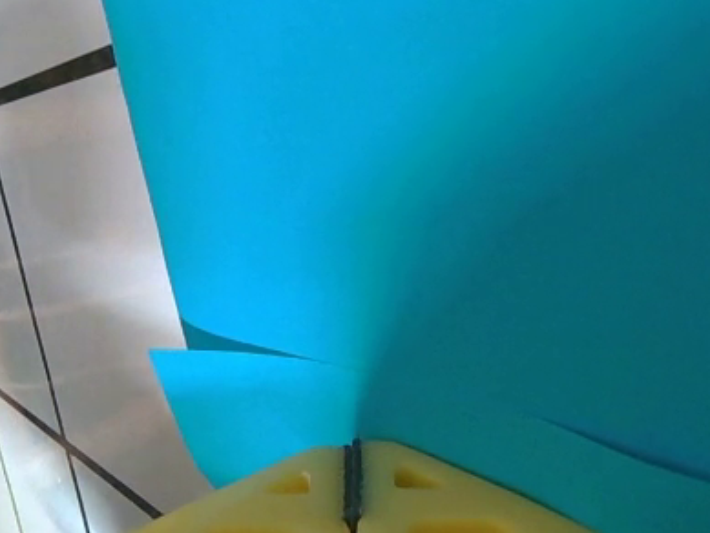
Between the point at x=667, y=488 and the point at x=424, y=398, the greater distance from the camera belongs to the point at x=424, y=398.
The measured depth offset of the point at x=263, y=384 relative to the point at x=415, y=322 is 2.9 cm.
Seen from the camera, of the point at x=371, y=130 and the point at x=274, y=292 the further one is the point at x=274, y=292.
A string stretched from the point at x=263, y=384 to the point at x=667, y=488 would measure 6.3 cm.
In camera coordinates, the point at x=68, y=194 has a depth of 15.7 cm.
